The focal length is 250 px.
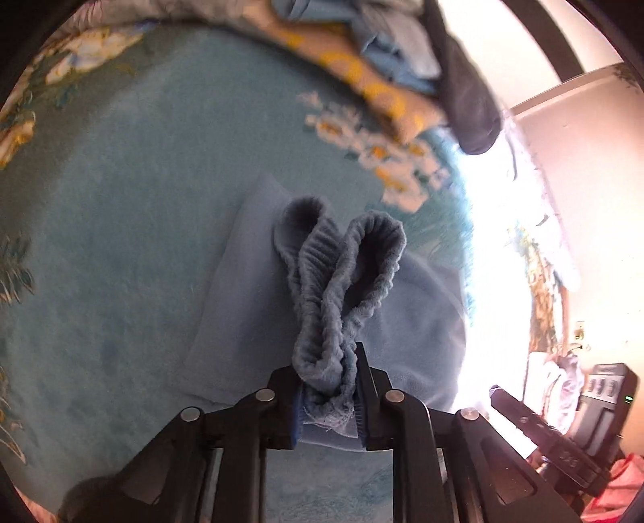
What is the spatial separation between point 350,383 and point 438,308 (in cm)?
15.2

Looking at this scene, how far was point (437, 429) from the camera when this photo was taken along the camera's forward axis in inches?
2.47

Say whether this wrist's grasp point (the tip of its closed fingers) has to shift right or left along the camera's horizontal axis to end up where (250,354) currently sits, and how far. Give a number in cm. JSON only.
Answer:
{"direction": "left", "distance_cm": 4.6}

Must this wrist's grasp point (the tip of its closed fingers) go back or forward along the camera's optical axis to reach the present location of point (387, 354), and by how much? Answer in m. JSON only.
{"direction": "forward", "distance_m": 0.050}

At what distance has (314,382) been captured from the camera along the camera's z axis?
85mm

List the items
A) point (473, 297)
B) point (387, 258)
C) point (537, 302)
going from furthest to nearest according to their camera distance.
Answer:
point (537, 302) → point (473, 297) → point (387, 258)

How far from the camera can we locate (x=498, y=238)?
351 millimetres

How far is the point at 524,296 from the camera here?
1.259 ft

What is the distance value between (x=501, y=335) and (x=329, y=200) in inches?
13.07

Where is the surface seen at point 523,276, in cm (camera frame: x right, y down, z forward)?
(41.4, -0.9, 39.5)

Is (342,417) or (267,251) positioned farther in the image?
(267,251)

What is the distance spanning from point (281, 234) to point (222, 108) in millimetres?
131

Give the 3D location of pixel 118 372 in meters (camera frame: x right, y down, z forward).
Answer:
(-0.129, 0.058, 0.109)

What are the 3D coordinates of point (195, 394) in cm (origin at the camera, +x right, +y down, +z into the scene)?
(-8.1, 7.2, 13.0)

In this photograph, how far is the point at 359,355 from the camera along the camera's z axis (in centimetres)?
10.2

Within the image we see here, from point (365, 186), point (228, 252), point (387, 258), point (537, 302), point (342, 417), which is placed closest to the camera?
point (342, 417)

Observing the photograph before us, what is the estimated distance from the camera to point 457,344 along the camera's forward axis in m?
0.206

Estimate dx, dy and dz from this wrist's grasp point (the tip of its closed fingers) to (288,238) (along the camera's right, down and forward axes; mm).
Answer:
(-22, -62, 27)

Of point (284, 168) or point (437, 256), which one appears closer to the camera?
point (284, 168)

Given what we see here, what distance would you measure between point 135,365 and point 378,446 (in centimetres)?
14.3

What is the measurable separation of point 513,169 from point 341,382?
0.596m

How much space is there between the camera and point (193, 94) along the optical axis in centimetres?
14.9

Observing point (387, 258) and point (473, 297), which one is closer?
point (387, 258)

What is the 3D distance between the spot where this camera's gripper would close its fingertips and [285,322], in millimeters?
38

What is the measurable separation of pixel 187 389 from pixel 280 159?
0.181m

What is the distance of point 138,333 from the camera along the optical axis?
0.120 meters

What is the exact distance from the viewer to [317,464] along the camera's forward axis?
0.155 meters
